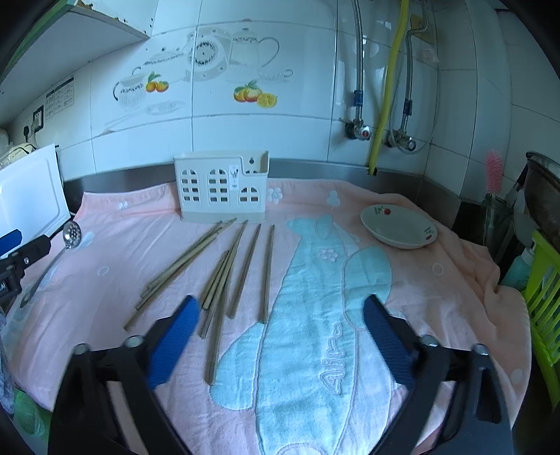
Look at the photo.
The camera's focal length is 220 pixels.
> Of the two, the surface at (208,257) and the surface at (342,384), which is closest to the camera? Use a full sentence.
Of the surface at (342,384) and the surface at (208,257), the one nearer the lens is the surface at (342,384).
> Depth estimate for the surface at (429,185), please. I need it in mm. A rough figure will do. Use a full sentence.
The distance from the camera to the surface at (429,185) is 498 mm.
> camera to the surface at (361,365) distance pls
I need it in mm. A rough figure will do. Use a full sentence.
The surface at (361,365) appears at a camera distance of 196 mm.
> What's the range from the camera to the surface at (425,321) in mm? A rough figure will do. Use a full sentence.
The distance between the camera and the surface at (425,321) comes out to 236 mm.
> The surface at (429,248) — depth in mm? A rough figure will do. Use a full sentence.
Judging by eye, the surface at (429,248) is 368 mm from the camera.
